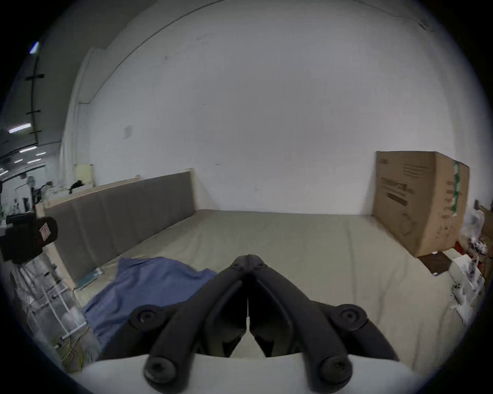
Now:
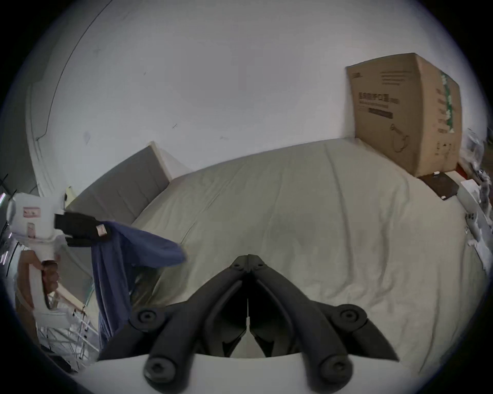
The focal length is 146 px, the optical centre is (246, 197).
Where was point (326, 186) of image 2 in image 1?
[342, 258]
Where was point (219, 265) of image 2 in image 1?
hidden
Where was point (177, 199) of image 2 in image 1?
[205, 232]
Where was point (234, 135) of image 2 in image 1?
[269, 191]
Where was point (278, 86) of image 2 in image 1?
[318, 158]
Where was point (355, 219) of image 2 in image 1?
[360, 287]
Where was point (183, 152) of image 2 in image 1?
[218, 189]
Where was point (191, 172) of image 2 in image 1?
[218, 210]
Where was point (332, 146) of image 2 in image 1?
[350, 221]
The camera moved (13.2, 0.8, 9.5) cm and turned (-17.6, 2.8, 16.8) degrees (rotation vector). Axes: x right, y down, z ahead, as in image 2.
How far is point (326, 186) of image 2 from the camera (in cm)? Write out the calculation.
Match in image 1: (342, 258)
Lens distortion: too large to triangulate
Estimated depth ~ 45.4 cm
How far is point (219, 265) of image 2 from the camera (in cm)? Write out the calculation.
Match in image 1: hidden, so can't triangulate
Estimated depth ~ 33.8 cm
